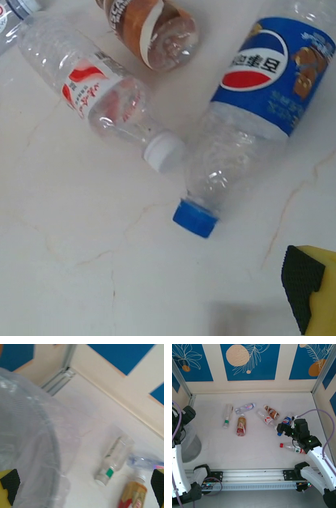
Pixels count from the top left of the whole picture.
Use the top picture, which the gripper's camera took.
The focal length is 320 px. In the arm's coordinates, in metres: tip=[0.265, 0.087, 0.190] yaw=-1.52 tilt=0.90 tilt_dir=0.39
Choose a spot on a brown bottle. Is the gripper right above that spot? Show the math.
Brown bottle: at (147, 21)
Where the gripper would land: (217, 263)
Error right in the image ≈ -0.031 m
Error up in the image ≈ 0.194 m
Image right, in the arm's axes = (cos(yaw), sin(yaw)) = (cos(-1.52), sin(-1.52)) = (0.051, -0.999)
Image up, in the arm's axes = (-sin(yaw), cos(yaw)) = (0.999, 0.051)
Move = error right * image right + error up * image up = -0.031 * (0.051, -0.999) + 0.194 * (0.999, 0.051) = (0.192, 0.041) m
Target = tip + move = (0.265, 0.087) + (0.192, 0.041) = (0.457, 0.128) m
Distance to move = sqrt(0.192^2 + 0.041^2) = 0.196 m
Lined up (within 0.02 m)? 0.196 >= 0.02, so no
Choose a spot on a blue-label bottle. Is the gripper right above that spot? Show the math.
Blue-label bottle: at (269, 91)
Where the gripper would land: (217, 263)
Error right in the image ≈ 0.053 m
Error up in the image ≈ 0.111 m
Image right, in the arm's axes = (cos(yaw), sin(yaw)) = (cos(-1.52), sin(-1.52)) = (0.051, -0.999)
Image up, in the arm's axes = (-sin(yaw), cos(yaw)) = (0.999, 0.051)
Move = error right * image right + error up * image up = 0.053 * (0.051, -0.999) + 0.111 * (0.999, 0.051) = (0.114, -0.047) m
Target = tip + move = (0.265, 0.087) + (0.114, -0.047) = (0.379, 0.040) m
Distance to move = sqrt(0.114^2 + (-0.047)^2) = 0.123 m
Lined up (within 0.02 m)? 0.123 >= 0.02, so no
